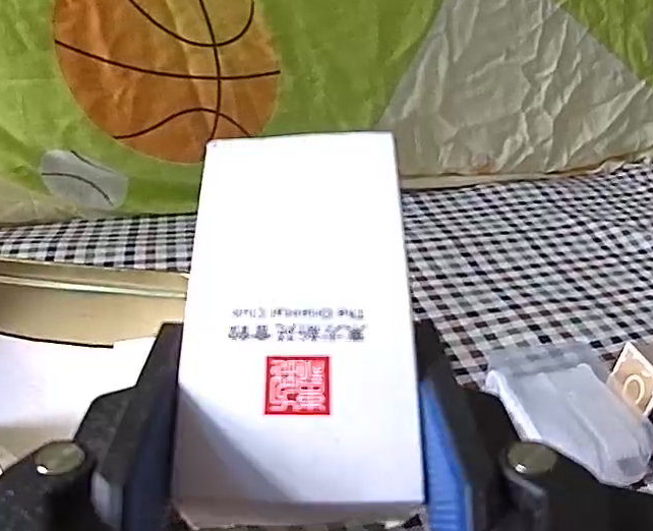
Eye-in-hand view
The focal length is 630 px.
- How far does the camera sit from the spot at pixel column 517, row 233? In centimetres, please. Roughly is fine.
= 45
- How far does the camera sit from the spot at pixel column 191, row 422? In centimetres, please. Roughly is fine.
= 10
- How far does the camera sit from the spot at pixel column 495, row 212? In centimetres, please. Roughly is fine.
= 48
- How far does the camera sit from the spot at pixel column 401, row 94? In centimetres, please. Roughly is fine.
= 46
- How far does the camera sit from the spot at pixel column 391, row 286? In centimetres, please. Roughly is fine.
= 11
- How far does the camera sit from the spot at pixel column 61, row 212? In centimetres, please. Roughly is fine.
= 44
